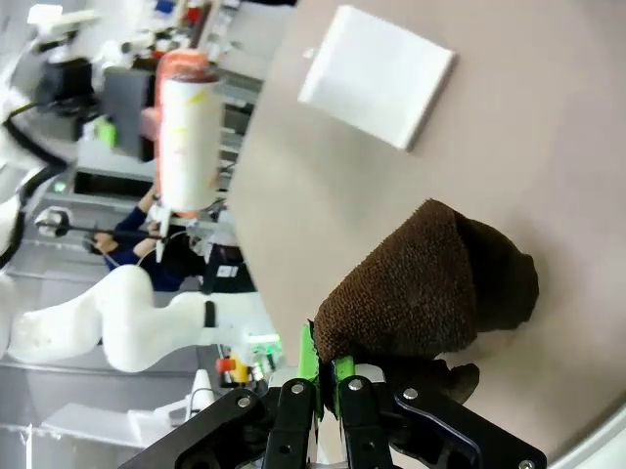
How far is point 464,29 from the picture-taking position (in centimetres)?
27.6

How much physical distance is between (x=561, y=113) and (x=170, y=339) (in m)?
0.657

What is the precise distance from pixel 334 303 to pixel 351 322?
1.1 cm

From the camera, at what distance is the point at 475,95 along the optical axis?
26.6 cm

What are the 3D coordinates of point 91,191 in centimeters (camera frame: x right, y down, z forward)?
(-333.1, -75.0, 463.9)

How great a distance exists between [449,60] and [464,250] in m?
0.234

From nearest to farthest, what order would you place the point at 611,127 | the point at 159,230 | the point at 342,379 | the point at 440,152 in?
the point at 342,379, the point at 611,127, the point at 440,152, the point at 159,230

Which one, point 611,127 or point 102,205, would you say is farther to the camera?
point 102,205

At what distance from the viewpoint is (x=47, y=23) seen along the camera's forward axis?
267mm

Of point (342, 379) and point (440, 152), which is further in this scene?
point (440, 152)

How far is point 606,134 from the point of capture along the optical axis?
168 millimetres

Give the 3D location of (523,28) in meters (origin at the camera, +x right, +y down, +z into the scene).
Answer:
(0.174, -0.175, 0.221)

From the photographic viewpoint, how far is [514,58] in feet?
0.761

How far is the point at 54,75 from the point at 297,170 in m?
0.365

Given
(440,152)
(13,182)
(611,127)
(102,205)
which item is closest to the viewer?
(611,127)

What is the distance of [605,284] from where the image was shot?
6.49 inches

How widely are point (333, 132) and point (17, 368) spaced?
3655 mm

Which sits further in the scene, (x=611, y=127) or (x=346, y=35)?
(x=346, y=35)

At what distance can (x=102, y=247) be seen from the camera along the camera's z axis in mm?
2305

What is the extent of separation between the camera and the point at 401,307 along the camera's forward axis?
4.94 inches

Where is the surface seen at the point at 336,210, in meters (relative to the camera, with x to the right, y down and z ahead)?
(0.028, -0.036, 0.424)

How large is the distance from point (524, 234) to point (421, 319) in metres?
0.150

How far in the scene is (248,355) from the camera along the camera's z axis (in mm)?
759
